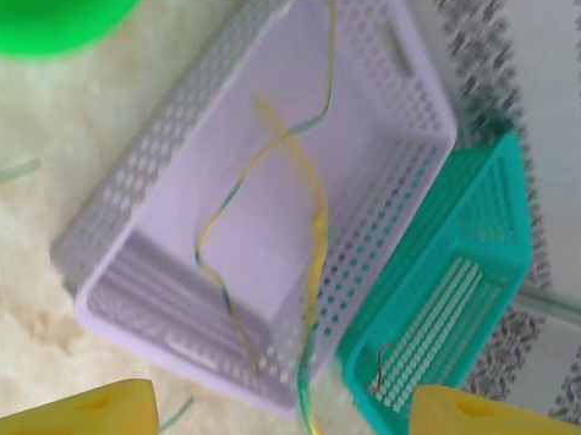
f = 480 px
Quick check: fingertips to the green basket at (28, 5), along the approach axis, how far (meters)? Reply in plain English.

0.170 m along the approach axis.

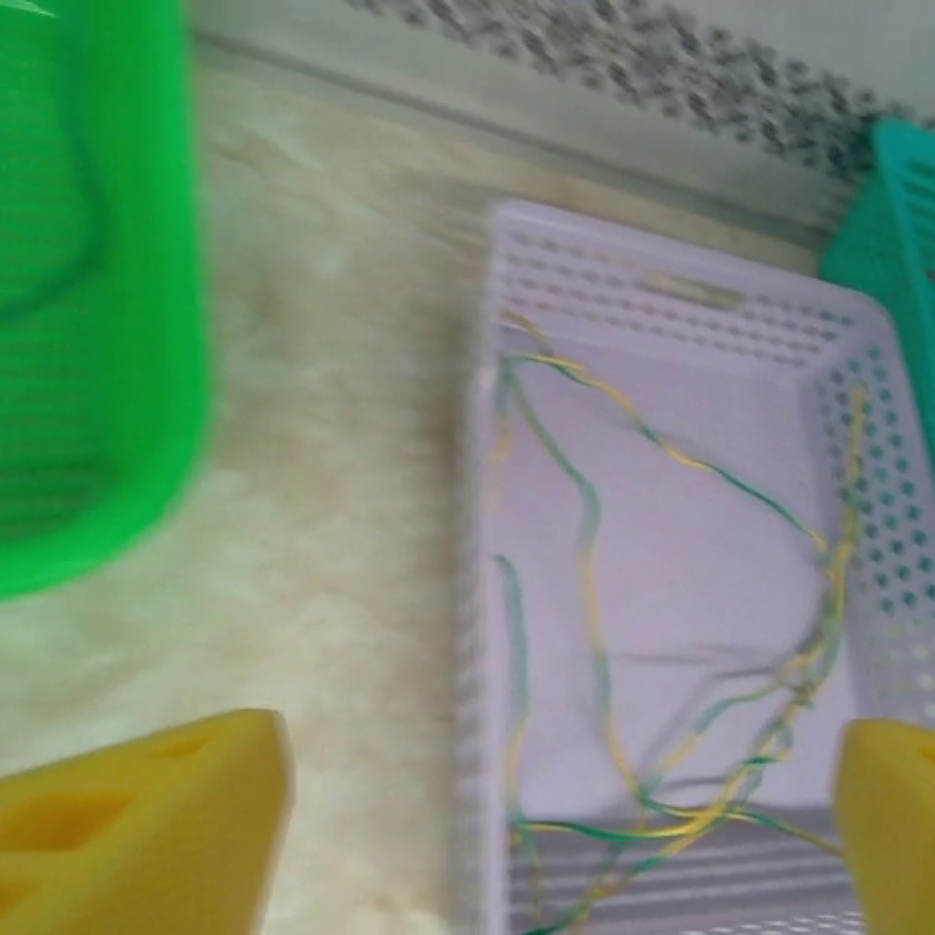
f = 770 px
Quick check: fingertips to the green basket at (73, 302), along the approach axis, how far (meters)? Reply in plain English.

0.276 m along the approach axis.

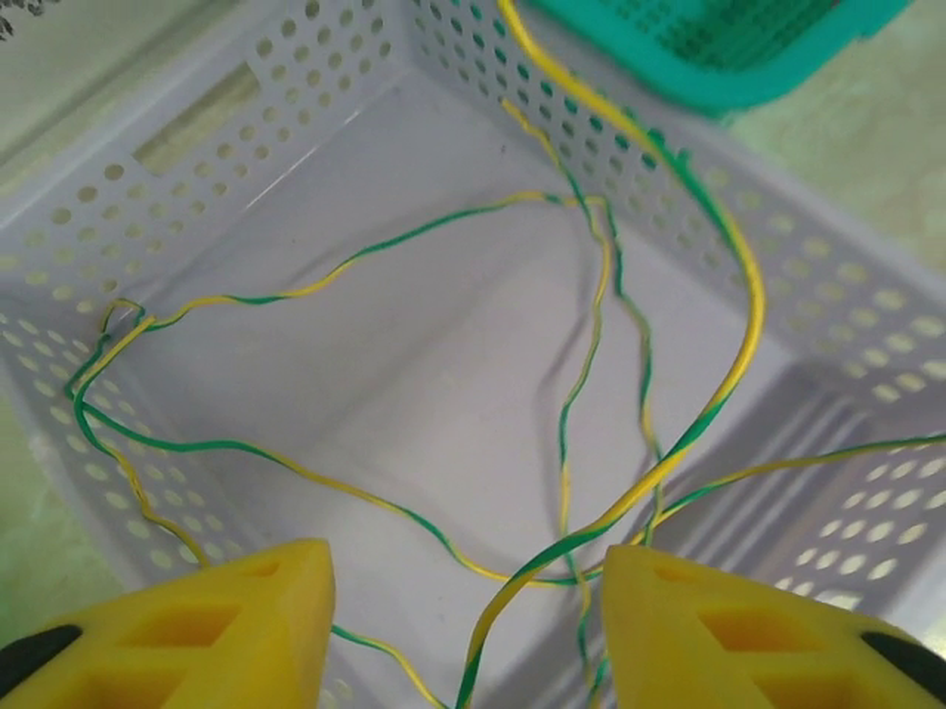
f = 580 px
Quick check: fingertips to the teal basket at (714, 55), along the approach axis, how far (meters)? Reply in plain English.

0.287 m along the approach axis.

